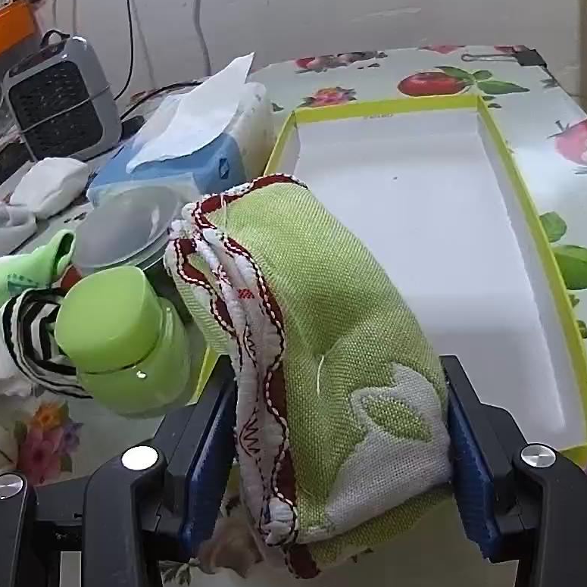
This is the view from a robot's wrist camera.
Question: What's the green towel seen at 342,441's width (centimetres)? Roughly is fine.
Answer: 4cm

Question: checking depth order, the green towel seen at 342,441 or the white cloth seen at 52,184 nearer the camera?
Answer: The green towel

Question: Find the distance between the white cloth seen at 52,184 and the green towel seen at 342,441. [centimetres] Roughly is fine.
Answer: 36cm

